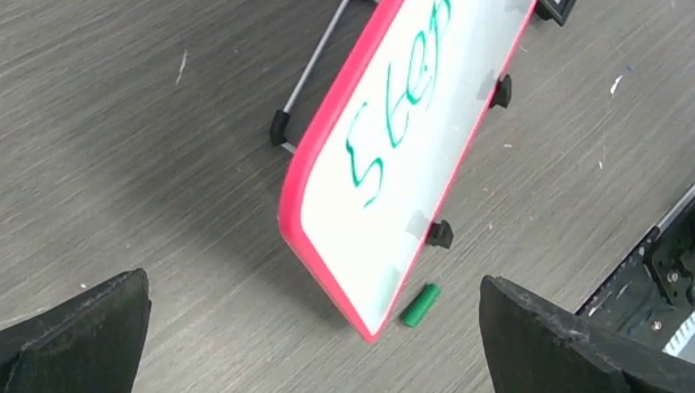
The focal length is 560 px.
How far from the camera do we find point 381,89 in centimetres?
20.9

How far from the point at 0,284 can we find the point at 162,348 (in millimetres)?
106

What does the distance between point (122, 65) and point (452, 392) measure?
36.4cm

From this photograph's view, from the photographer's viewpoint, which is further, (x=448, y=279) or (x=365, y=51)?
(x=448, y=279)

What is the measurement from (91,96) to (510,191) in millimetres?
360

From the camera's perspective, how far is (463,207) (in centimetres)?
49.5

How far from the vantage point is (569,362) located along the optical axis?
0.097 m

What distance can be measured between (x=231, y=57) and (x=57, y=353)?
0.336 meters

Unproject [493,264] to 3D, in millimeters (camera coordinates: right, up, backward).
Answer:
(130, -61, -507)

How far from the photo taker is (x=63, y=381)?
9.6 cm

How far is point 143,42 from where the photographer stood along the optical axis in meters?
0.376

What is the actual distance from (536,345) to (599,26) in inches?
22.31

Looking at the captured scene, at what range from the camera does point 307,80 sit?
432mm

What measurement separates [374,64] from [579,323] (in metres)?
0.113

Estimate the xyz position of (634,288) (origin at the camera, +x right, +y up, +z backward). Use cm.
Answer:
(29.7, -9.5, -59.1)

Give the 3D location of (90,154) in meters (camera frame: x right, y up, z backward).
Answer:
(-0.166, 0.027, -0.356)

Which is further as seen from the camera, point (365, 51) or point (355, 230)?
point (355, 230)

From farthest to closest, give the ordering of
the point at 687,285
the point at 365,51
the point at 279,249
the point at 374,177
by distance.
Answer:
the point at 687,285 → the point at 279,249 → the point at 374,177 → the point at 365,51

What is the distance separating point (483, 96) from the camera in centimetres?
44.2

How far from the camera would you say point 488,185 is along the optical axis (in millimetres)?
510

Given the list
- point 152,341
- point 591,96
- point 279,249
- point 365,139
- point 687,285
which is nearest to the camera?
point 365,139

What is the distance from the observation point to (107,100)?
1.190 feet
